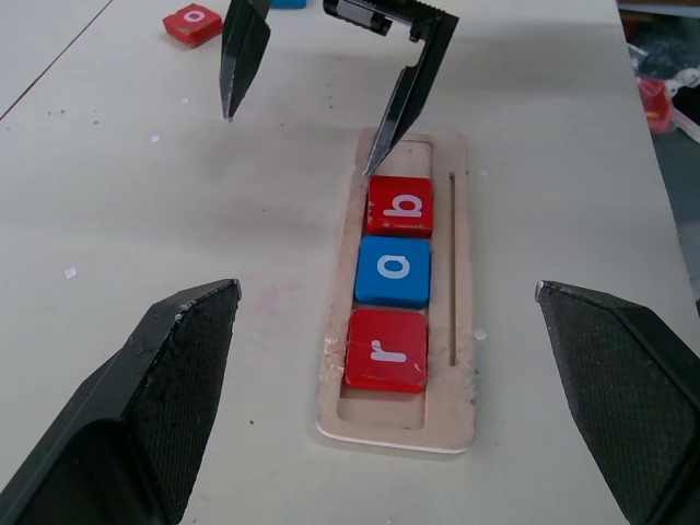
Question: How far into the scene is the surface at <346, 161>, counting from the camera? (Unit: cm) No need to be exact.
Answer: 24 centimetres.

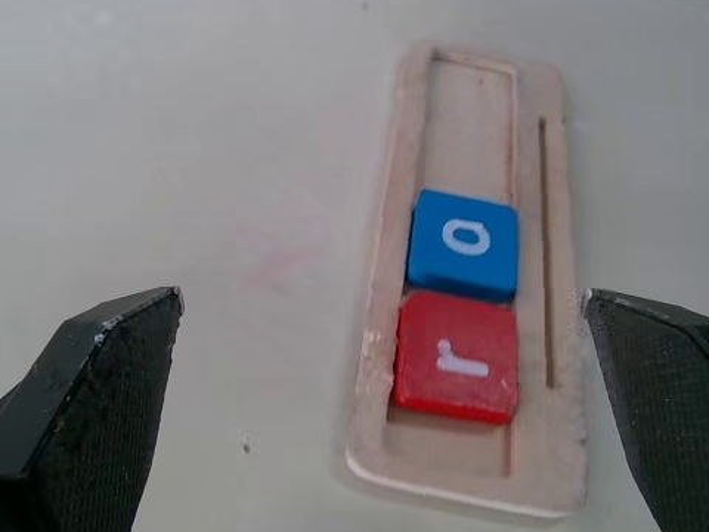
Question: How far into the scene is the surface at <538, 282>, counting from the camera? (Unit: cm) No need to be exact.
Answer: 18 centimetres.

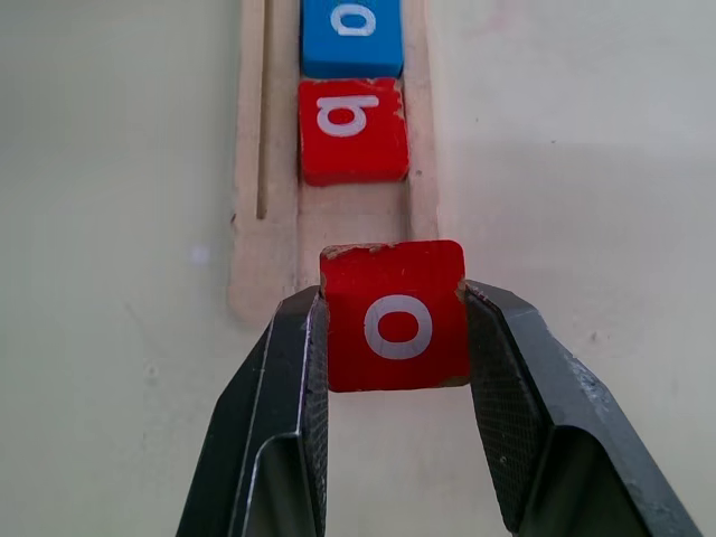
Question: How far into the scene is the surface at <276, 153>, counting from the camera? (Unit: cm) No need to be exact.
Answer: 13 centimetres.

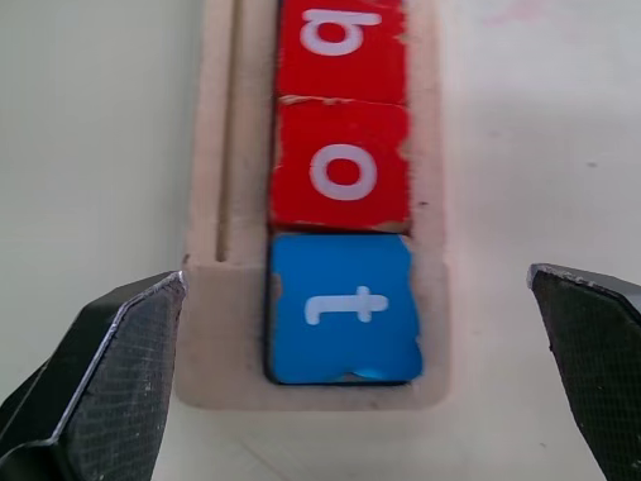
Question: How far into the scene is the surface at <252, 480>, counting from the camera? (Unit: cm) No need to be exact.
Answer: 10 centimetres.

